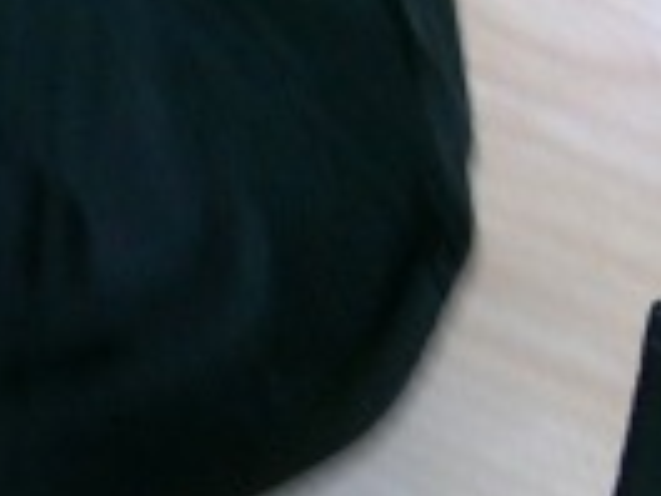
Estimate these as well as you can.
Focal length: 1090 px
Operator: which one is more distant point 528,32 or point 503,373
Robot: Point 528,32.
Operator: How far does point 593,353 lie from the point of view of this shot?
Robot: ~300mm.
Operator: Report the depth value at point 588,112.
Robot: ~333mm.
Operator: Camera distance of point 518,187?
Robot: ~315mm.
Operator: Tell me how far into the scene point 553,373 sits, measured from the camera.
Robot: ~293mm.
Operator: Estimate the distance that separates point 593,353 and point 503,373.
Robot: ~26mm.
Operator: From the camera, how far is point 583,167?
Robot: ~325mm.
